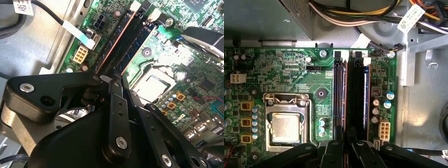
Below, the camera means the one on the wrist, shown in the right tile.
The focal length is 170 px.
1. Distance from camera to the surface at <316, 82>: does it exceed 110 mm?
Yep
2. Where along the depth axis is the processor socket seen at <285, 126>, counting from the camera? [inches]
About 7.2 in from the camera.
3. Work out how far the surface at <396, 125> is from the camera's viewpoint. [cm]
Estimated at 19.7 cm.
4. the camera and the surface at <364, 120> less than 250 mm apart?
Yep
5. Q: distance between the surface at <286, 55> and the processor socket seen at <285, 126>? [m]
That's roughly 0.078 m.
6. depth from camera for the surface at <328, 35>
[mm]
Approximately 189 mm.
